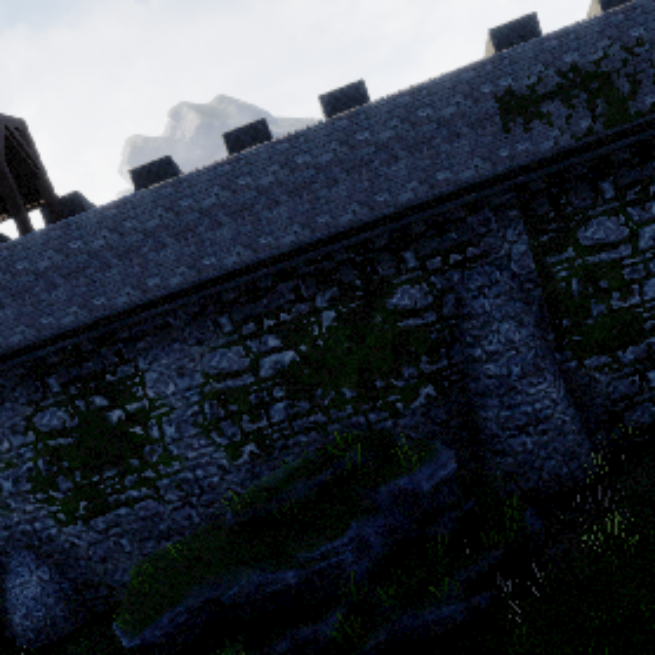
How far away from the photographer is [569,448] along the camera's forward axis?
1867 centimetres

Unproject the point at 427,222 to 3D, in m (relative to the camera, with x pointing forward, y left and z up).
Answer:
(19.33, -2.42, 2.51)

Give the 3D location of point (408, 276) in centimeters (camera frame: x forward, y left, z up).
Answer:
(1954, -199, 120)

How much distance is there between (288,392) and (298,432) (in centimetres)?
114

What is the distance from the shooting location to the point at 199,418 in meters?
20.1

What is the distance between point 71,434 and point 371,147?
10900 mm

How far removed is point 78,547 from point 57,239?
8.73 m

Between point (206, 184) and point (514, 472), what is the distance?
10.4 meters

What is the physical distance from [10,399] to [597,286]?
1569 centimetres

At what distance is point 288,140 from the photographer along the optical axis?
60.6 feet

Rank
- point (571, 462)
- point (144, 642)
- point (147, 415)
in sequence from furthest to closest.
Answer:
point (147, 415)
point (571, 462)
point (144, 642)

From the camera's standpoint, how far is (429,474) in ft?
53.3

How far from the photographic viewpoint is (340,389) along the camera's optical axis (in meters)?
20.0

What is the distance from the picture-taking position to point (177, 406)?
2006cm

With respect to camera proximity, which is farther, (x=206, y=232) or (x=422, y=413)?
(x=422, y=413)

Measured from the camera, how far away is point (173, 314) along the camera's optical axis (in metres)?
19.6

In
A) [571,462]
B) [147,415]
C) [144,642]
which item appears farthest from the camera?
[147,415]

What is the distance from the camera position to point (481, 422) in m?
19.4

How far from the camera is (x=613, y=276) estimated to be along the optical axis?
19588 mm

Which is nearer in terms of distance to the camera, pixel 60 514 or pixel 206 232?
pixel 206 232

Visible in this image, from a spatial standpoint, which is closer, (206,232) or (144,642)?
(144,642)

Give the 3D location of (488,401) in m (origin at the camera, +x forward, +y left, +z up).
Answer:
(19.06, -3.98, -1.93)

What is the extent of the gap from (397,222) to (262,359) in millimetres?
4881
